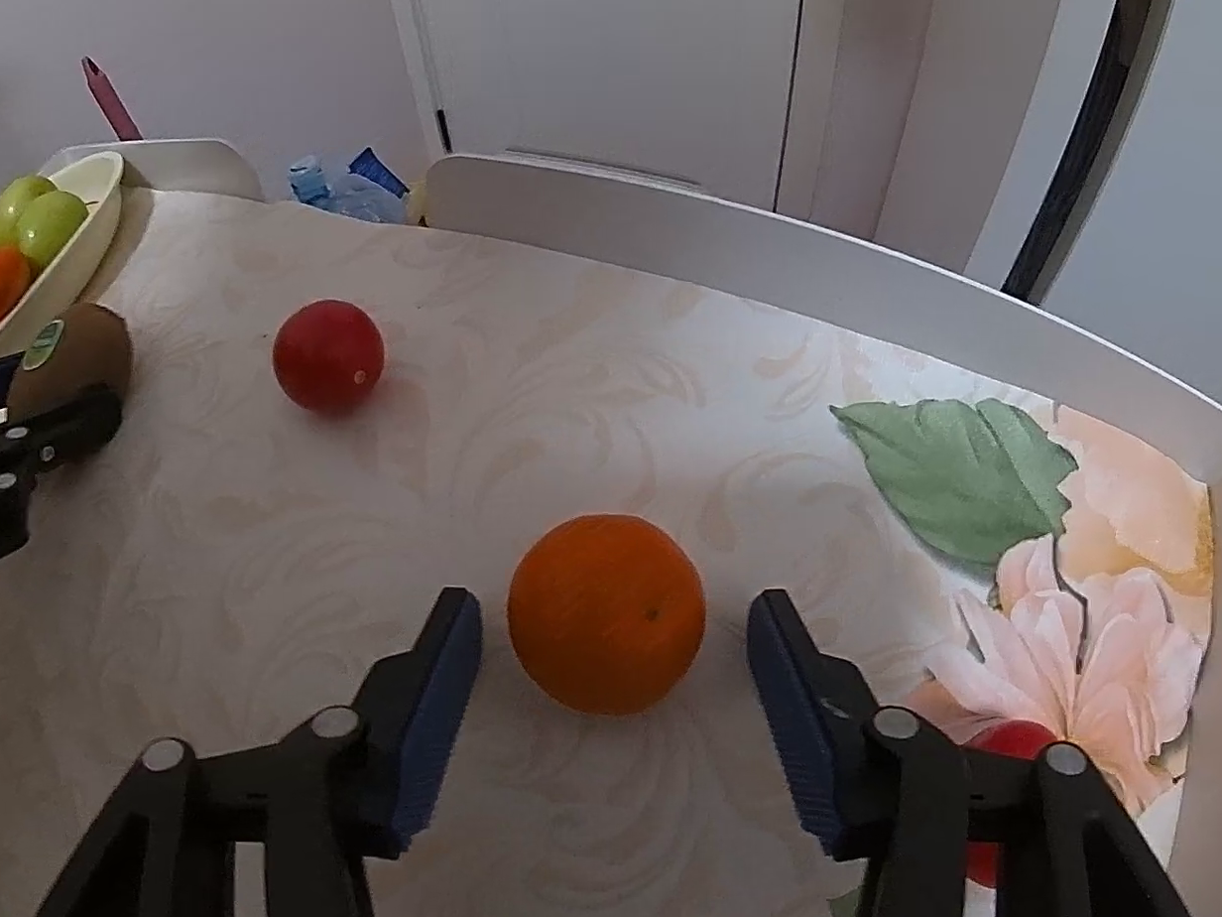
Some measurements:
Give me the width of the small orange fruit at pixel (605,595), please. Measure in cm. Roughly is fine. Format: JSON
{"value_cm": 3}
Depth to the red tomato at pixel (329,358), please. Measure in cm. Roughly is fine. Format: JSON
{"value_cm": 14}
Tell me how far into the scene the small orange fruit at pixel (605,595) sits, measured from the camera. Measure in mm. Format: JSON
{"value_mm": 98}
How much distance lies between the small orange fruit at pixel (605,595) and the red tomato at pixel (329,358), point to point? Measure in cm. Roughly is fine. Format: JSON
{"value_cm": 10}
